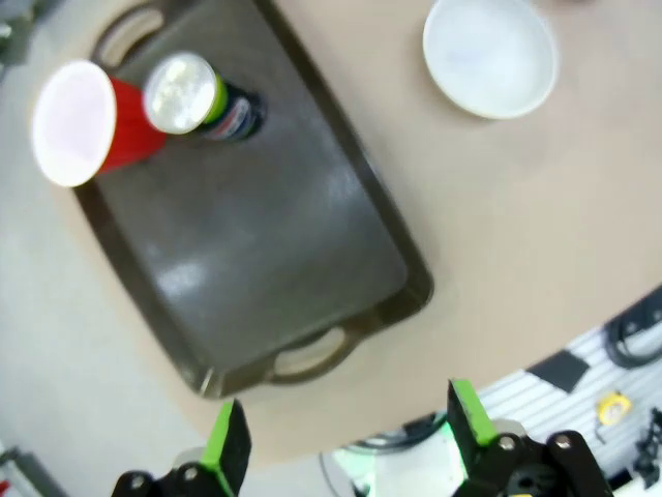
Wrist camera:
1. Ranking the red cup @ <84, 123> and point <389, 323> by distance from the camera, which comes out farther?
Point <389, 323> lies farther out.
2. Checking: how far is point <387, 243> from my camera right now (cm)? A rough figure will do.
34 cm, roughly.
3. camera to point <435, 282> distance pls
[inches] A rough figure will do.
That's 14 in.
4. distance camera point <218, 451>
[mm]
The camera is 94 mm from point <218, 451>.
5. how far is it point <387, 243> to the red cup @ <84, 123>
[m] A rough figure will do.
It's about 0.28 m.
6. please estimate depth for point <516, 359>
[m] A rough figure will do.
0.37 m, roughly.
